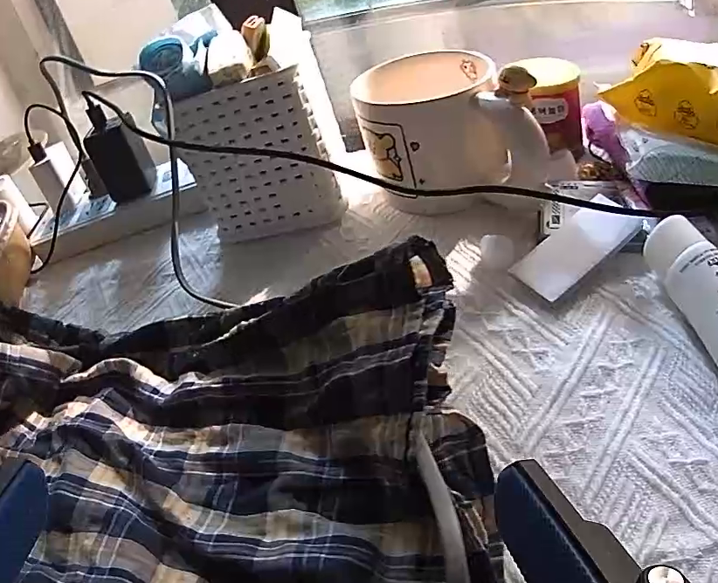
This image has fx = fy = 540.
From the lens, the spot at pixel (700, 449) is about 18.5 cm away.
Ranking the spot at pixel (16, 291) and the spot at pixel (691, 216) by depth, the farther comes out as the spot at pixel (16, 291).
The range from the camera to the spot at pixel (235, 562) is 18.0 cm.
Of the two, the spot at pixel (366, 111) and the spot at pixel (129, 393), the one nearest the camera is the spot at pixel (129, 393).
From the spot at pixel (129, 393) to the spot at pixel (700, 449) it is 27.9 cm.
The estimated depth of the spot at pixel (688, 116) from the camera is 27.7 cm.
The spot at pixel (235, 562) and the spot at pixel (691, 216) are 29.5 cm apart.
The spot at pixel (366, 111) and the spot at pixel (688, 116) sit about 20.8 cm from each other.
